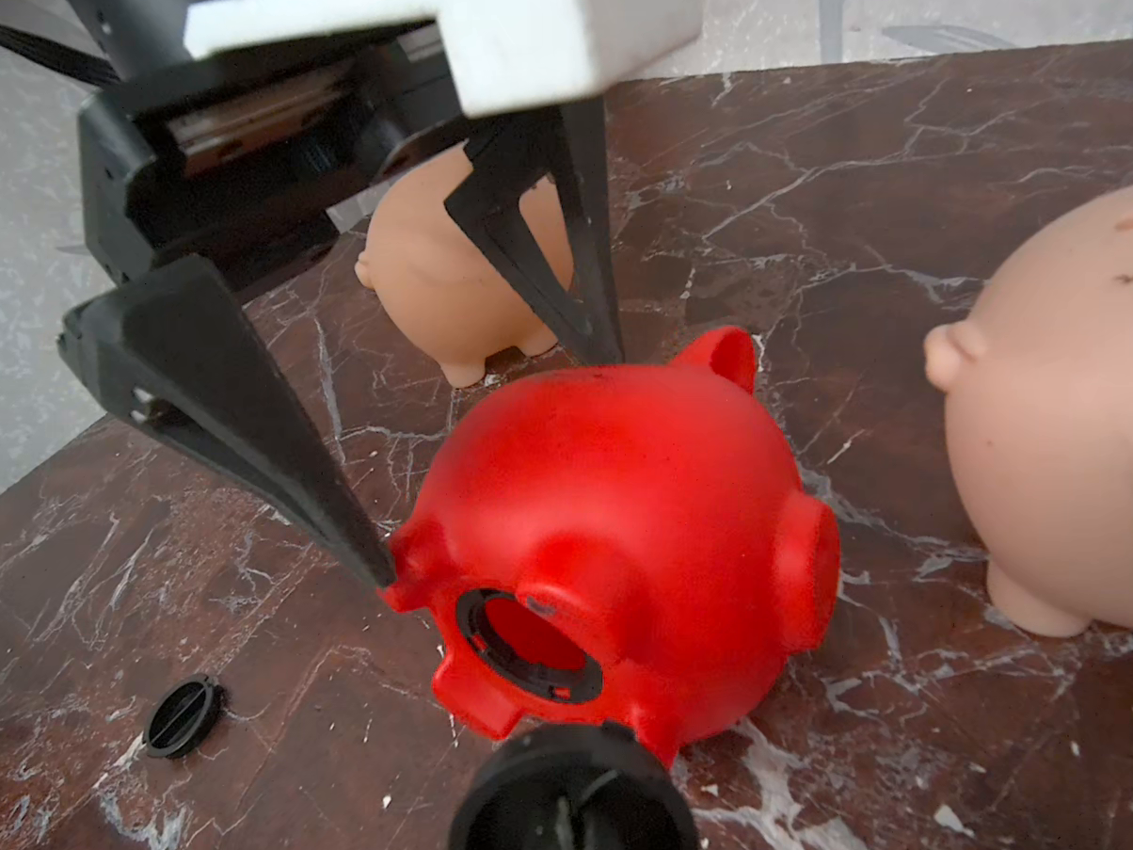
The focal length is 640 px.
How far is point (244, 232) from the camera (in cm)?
14.8
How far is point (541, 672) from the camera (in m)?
0.177
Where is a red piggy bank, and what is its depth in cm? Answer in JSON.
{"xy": [615, 544], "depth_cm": 14.2}
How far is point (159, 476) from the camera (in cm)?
45.2
